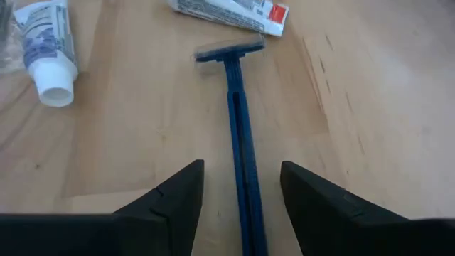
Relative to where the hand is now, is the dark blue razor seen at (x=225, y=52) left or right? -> Left
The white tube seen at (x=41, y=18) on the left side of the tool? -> Yep
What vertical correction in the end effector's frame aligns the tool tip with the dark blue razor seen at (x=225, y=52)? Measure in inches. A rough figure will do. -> 2 inches up
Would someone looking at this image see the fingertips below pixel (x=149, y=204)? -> Nope
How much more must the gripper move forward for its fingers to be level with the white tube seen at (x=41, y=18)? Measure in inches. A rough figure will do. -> 3 inches
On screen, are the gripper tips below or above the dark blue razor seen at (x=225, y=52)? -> Below
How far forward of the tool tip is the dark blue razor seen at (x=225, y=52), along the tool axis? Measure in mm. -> 43 millimeters
